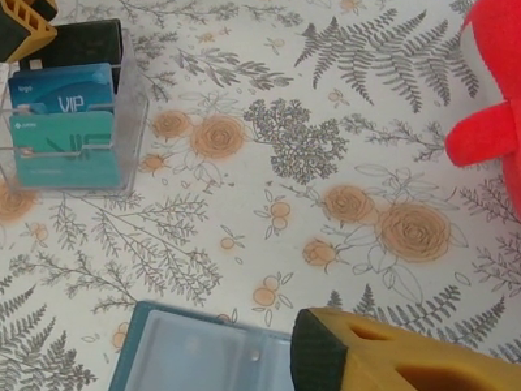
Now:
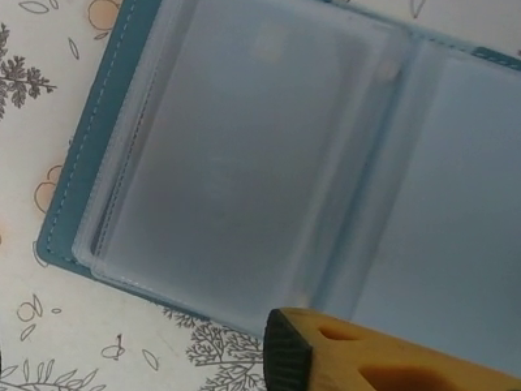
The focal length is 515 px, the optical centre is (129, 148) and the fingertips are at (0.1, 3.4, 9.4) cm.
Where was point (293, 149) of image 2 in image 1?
out of view
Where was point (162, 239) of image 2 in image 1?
out of view
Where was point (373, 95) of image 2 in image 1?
[245, 369]
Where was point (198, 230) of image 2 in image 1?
out of view
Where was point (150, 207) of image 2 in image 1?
out of view
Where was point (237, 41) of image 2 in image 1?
[177, 346]
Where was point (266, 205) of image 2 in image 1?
out of view
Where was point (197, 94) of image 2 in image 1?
[160, 374]
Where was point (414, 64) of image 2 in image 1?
[264, 350]
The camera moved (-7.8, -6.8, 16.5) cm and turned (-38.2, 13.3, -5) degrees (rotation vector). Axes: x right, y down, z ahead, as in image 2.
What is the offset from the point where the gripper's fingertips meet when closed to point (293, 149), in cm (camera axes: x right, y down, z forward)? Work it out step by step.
Same point in image 1: out of view, so can't triangulate
Depth by eye ~ 14.9 cm
Right of the camera = (x - centre x) * depth / focal length = (293 - 129) * 14.9 / 515 = 4.7 cm
Down from the camera = (y - centre y) * depth / focal length = (149 - 148) * 14.9 / 515 = 0.0 cm
Offset = (right, down, depth) - fingertips = (4.7, 0.0, 14.9) - (0.1, 3.4, 9.4) = (4.6, -3.4, 5.5) cm
Between the fingers? no
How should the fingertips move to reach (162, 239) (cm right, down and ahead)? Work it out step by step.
Same point in image 1: out of view, so can't triangulate
Depth by eye ~ 15.2 cm
Right of the camera = (x - centre x) * depth / focal length = (162 - 129) * 15.2 / 515 = 1.0 cm
Down from the camera = (y - centre y) * depth / focal length = (239 - 148) * 15.2 / 515 = 2.7 cm
Offset = (right, down, depth) - fingertips = (1.0, 2.7, 15.2) - (0.1, 3.4, 9.4) = (0.9, -0.7, 5.8) cm
Between the fingers? no
